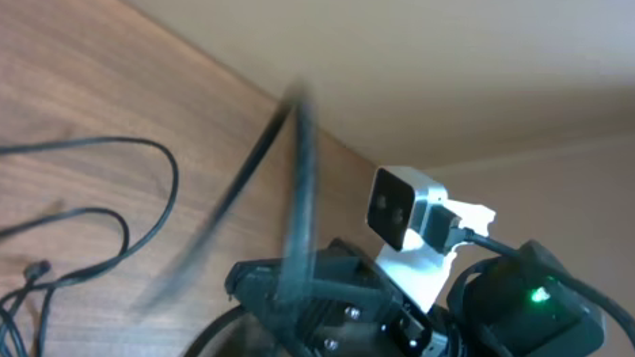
| the spot at x=278, y=117 camera distance | 77.3 cm |
| depth at the spot at x=613, y=240 | 82.2 cm |
| Euclidean the spot at x=263, y=132–the spot at x=288, y=88 | 8.6 cm |
| camera depth of the spot at x=514, y=122 | 84.9 cm |
| the spot at x=263, y=132/the spot at x=160, y=130 farther from lens | the spot at x=263, y=132 |
| the spot at x=235, y=185 → the spot at x=514, y=122 length | 54.8 cm |
